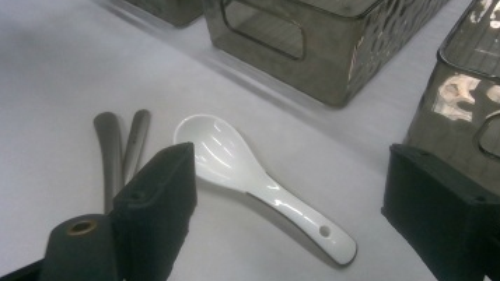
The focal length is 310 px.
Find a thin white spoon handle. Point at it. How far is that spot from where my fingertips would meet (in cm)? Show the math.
Where the fingertips would meet: at (286, 159), depth ≈ 11.2 cm
Thin white spoon handle: at (329, 236), depth ≈ 16.9 cm
Ahead = object depth − fingertip depth = 16.9 − 11.2 = 5.7 cm
Right of the fingertips ≈ 2.8 cm
Down from the fingertips ≈ 4.7 cm
Straight-line distance = √(ahead² + right² + down²) = √(5.7² + 2.8² + 4.7²) = 7.9 cm
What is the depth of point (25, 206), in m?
0.202
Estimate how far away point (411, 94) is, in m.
0.240
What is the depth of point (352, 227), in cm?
17.8
